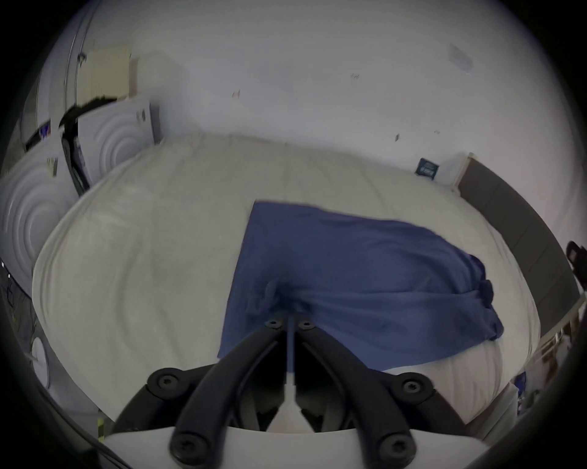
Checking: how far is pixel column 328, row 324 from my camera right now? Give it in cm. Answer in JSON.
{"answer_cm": 21.4}
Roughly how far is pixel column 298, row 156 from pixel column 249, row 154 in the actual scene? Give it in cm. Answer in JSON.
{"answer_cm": 20.1}
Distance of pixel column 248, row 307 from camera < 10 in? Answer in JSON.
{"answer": true}
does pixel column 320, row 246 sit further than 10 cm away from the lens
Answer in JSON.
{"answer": true}
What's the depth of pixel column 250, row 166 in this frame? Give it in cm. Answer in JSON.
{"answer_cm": 52.6}
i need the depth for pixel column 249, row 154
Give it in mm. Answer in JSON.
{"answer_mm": 621}
